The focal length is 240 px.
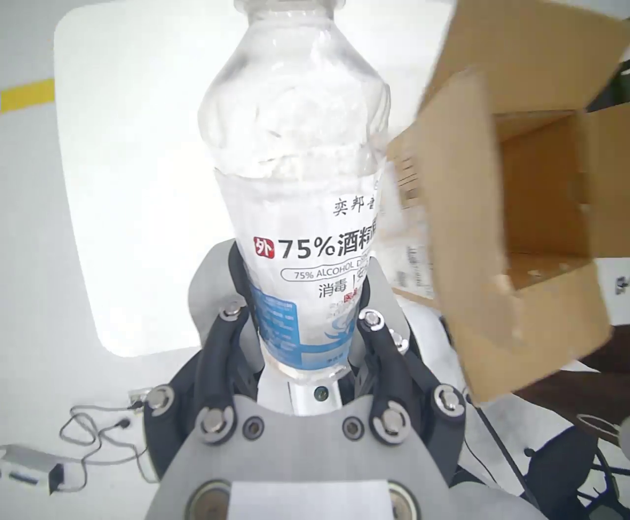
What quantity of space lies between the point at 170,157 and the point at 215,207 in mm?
105

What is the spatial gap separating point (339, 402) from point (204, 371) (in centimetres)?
82.1

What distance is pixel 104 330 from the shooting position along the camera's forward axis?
0.38 metres

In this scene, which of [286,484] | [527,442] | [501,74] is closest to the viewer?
[286,484]

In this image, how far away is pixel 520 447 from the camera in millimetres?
1341

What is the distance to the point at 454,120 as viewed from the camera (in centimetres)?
19.4

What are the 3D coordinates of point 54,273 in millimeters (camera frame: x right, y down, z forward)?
(-985, 40, 854)

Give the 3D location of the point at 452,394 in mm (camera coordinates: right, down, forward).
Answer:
(44, 39, 68)

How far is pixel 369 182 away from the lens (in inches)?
2.75

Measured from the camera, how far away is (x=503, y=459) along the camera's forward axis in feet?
4.15

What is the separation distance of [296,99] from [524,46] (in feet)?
1.14

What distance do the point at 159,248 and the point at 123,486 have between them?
1343 mm

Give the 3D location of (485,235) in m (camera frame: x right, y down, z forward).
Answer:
(0.153, -0.024, 0.194)

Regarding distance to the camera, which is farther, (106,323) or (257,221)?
(106,323)

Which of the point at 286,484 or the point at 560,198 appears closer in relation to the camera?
the point at 286,484

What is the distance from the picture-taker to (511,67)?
0.790 ft

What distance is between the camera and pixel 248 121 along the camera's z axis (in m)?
0.06

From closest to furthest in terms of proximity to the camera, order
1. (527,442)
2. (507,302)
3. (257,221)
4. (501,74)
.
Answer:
(257,221)
(507,302)
(501,74)
(527,442)

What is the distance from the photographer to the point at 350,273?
0.09m

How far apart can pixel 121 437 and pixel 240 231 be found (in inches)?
55.15

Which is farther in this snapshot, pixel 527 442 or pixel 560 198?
pixel 527 442

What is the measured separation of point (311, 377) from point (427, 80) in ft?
1.85

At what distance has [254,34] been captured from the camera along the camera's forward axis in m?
0.06
